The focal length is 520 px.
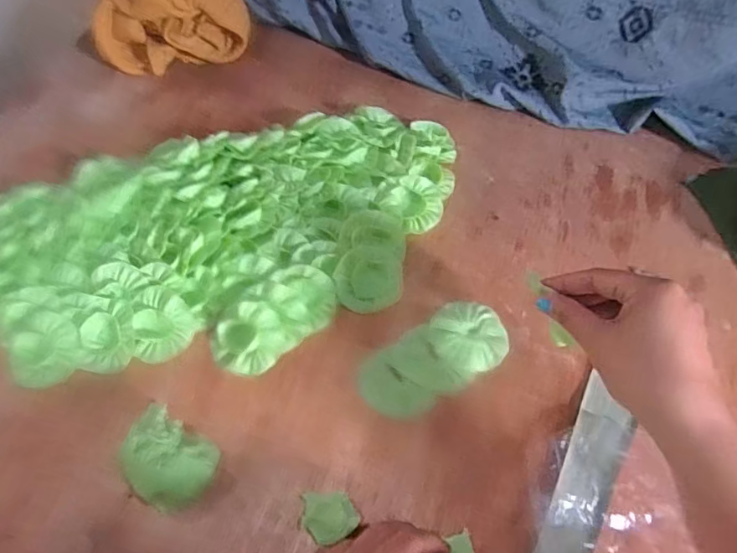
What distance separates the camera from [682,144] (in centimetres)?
64.5

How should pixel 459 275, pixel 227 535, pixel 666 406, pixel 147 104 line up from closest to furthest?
pixel 666 406, pixel 227 535, pixel 459 275, pixel 147 104

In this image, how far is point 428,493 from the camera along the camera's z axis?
42.4cm

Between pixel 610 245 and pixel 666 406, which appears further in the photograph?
pixel 610 245

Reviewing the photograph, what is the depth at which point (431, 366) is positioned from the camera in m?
0.479

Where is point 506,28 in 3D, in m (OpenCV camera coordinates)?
(0.169, -0.309, 0.681)

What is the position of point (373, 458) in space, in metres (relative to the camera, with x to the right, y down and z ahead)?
(0.004, 0.153, 0.436)

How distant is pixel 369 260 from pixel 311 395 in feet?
0.482

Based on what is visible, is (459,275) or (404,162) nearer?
(459,275)

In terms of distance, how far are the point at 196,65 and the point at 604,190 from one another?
21.99 inches

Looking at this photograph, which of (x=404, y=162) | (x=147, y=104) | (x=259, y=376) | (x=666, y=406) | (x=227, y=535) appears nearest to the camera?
(x=666, y=406)

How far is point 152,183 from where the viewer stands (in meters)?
0.586

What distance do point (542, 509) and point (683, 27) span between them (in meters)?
0.544

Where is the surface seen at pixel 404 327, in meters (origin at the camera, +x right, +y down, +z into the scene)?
(0.033, 0.049, 0.503)

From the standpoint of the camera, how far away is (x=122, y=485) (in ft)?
1.376

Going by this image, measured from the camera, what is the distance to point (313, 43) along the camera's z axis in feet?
2.452

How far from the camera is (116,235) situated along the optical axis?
0.547 metres

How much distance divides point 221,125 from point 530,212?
1.333 feet

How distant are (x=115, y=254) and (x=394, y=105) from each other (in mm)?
388

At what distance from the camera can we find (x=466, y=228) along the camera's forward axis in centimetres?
57.3

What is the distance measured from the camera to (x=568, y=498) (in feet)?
1.380

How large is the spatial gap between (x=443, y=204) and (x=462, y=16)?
271 millimetres
